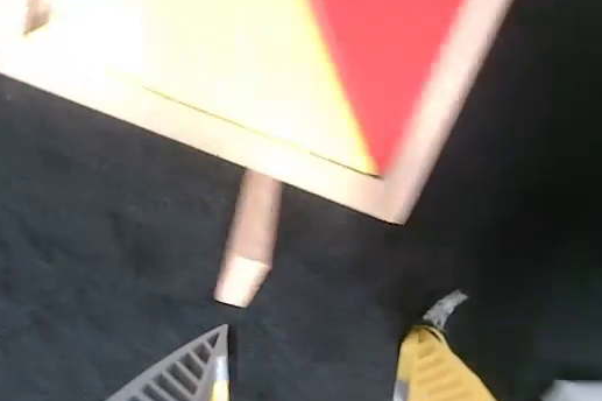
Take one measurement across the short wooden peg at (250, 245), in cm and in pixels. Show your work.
Physical span ≈ 4.2 cm
Opposite edges: (235, 306), (268, 176)
Apparent span = sqrt((268 - 235)^2 + (306 - 176)^2) = 134 px
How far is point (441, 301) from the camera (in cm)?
16.6
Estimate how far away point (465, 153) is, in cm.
14.9
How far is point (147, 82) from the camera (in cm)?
14.4
